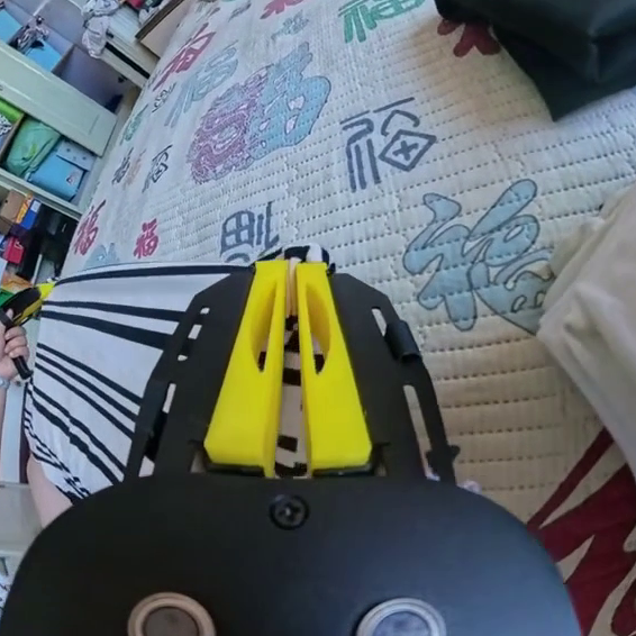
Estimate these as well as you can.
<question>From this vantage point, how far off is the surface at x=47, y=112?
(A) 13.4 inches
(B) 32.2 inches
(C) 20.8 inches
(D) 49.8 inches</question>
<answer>(D)</answer>
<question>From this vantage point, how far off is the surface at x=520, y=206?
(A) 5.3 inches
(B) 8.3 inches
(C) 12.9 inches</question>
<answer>(A)</answer>
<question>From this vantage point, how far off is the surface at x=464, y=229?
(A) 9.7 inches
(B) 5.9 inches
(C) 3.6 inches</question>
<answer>(B)</answer>
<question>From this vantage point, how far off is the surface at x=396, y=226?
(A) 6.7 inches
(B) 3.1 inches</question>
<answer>(A)</answer>
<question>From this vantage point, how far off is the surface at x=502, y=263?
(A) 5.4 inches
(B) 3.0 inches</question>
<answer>(A)</answer>
